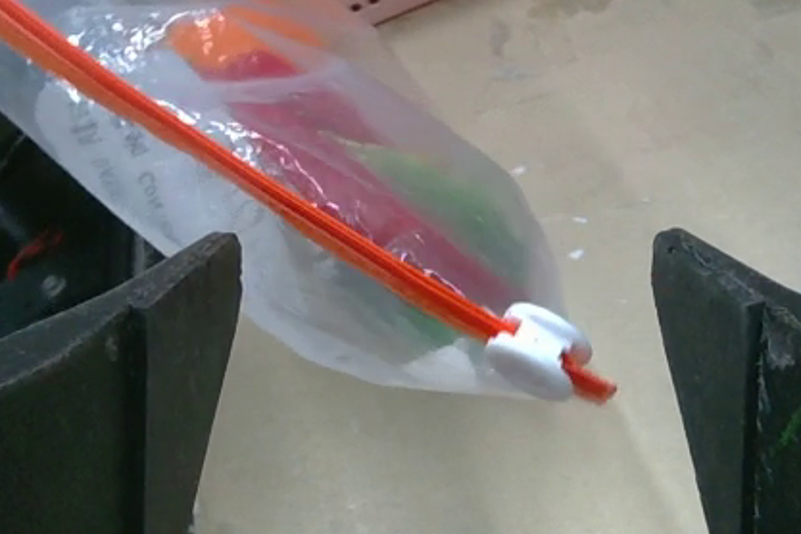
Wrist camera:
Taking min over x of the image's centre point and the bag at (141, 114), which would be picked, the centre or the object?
the object

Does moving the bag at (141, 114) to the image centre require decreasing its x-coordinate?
no

